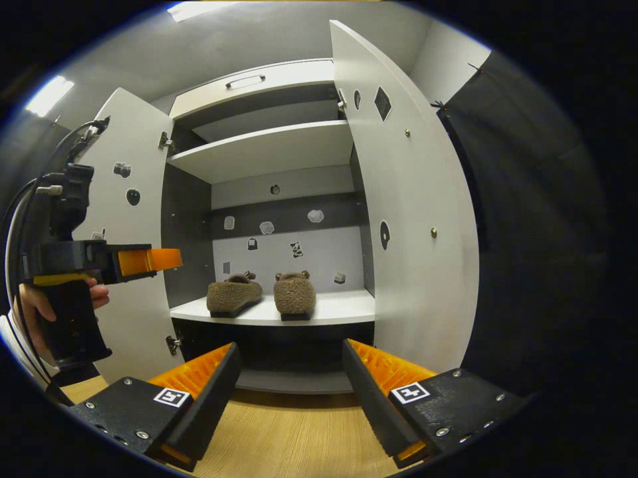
Estimate the distance between the camera and the spot at (x=156, y=244). In centimeters, please. Digits only.
Answer: 37.7
The spot at (x=248, y=153) from the spot at (x=250, y=123), distance? In centimeters, please. Digits only.
Answer: 16.2
Depth to the spot at (x=298, y=263), please. In centimeters, please. Digits only.
Answer: 68.0
At what distance from the camera does the spot at (x=292, y=255) appear? In centimeters, please. Digits only.
Answer: 68.2
depth from camera for the spot at (x=248, y=153)
In centimeters, please. Digits only.
Answer: 50.7
